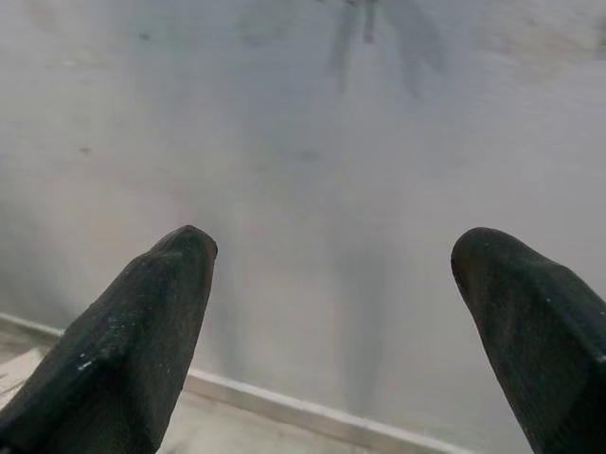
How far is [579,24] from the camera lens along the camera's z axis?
0.366 m

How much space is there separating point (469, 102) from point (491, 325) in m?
0.406

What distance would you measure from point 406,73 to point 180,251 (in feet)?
1.373

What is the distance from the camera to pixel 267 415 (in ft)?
3.035

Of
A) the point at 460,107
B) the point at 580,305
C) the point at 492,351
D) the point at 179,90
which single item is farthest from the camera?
the point at 179,90

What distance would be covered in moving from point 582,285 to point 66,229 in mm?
952

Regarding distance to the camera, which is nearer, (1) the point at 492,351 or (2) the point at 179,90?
(1) the point at 492,351

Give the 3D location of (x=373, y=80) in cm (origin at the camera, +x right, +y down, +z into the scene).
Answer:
(8.4, -16.7, 45.0)

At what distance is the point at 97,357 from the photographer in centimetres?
5.6

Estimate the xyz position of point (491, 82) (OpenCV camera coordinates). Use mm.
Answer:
(205, -152, 413)

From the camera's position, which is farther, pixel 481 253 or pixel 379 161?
pixel 379 161

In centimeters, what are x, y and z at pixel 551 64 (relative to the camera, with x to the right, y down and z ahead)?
(25.4, -16.1, 38.8)

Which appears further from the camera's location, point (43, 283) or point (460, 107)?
point (43, 283)

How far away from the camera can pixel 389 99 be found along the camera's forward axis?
0.456 m

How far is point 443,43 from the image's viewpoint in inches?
16.05

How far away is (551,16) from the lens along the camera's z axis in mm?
369

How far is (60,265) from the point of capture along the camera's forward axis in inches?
35.76

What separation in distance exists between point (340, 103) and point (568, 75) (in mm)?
241

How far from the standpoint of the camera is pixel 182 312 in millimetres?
79

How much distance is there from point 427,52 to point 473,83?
61mm

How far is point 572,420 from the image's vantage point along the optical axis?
0.062m

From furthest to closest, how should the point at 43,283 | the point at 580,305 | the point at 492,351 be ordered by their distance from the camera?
the point at 43,283 → the point at 492,351 → the point at 580,305

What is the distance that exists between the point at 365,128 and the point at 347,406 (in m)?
0.623
